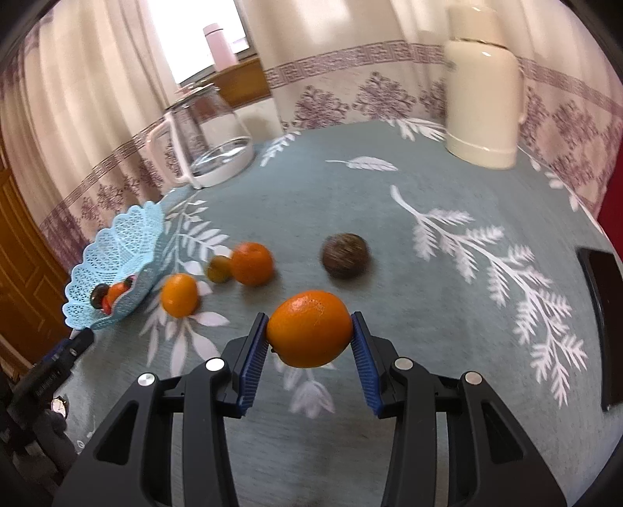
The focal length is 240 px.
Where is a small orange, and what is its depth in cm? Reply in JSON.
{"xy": [310, 330], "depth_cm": 10.0}
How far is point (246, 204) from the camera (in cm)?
31.8
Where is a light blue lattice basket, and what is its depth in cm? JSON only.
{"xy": [122, 250], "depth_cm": 30.7}
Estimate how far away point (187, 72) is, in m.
0.557
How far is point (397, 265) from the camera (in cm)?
18.7
